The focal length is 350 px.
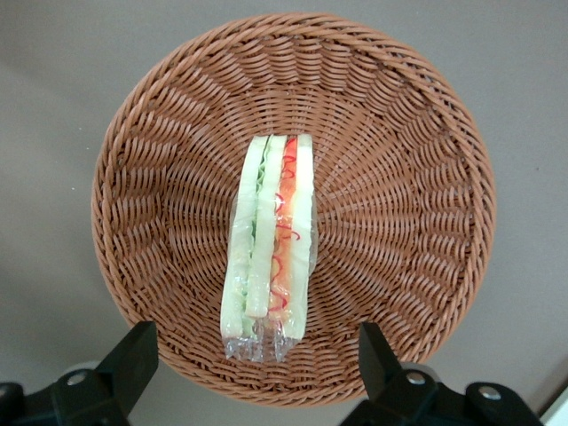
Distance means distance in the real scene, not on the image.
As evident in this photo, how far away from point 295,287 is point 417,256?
143mm

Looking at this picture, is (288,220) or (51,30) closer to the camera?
(288,220)

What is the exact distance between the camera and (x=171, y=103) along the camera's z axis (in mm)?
250

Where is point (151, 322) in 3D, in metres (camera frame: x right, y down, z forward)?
(-0.057, 0.044, 0.145)

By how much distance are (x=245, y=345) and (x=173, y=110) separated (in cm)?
17.6

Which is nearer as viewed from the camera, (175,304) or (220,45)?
(220,45)

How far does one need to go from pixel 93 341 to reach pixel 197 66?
0.274m

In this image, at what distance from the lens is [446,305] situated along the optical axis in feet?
0.856

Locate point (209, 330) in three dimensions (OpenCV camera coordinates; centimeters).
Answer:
(-6.7, 9.8, 29.9)

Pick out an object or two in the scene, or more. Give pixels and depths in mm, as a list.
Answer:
- sandwich (270, 240): 211 mm
- basket (417, 221): 290 mm

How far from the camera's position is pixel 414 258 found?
294 mm

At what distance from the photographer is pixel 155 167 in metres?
0.277

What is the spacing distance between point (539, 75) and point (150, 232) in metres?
0.343

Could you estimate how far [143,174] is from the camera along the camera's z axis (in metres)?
0.270

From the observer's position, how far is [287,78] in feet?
0.879

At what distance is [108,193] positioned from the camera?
0.818 feet

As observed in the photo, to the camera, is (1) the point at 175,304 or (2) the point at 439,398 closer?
(2) the point at 439,398

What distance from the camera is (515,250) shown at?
305 millimetres
